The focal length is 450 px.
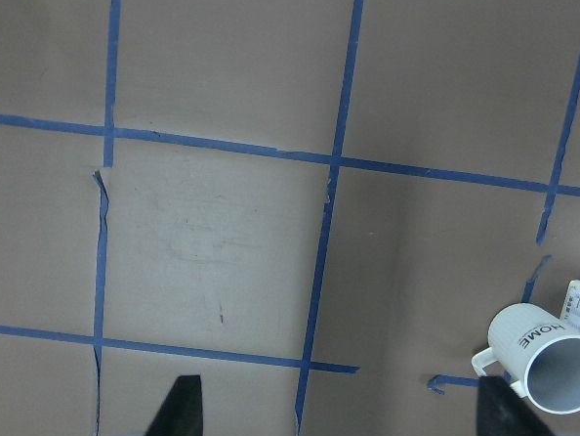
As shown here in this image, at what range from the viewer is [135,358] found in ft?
1.740

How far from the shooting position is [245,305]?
0.518 meters

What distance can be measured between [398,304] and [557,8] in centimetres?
35.4

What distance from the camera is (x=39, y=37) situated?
470 millimetres

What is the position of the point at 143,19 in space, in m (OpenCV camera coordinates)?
(-0.149, -0.202, 0.466)

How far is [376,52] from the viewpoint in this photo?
47.0cm

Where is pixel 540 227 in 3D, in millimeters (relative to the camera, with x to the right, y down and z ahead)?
(281, 10, 501)

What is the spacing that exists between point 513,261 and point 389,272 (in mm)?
142

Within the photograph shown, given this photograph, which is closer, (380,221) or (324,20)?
(324,20)

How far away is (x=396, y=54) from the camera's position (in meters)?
0.470

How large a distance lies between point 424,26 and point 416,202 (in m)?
0.182

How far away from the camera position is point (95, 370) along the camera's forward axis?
533mm

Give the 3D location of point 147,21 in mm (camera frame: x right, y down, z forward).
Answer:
(-144, -200, 467)

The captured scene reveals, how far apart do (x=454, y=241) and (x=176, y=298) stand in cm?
32.1

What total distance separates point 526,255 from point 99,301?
48.8cm

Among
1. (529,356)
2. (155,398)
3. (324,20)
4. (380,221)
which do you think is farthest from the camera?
(155,398)

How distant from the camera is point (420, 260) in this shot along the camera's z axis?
50.8 cm

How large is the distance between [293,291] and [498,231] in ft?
0.788

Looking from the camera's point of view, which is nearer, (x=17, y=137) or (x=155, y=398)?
(x=17, y=137)

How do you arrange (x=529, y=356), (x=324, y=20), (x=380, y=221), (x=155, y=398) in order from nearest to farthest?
(x=529, y=356), (x=324, y=20), (x=380, y=221), (x=155, y=398)

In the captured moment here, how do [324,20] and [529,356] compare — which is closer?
[529,356]

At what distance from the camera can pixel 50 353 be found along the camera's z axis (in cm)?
53.0

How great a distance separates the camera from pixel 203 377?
0.534m
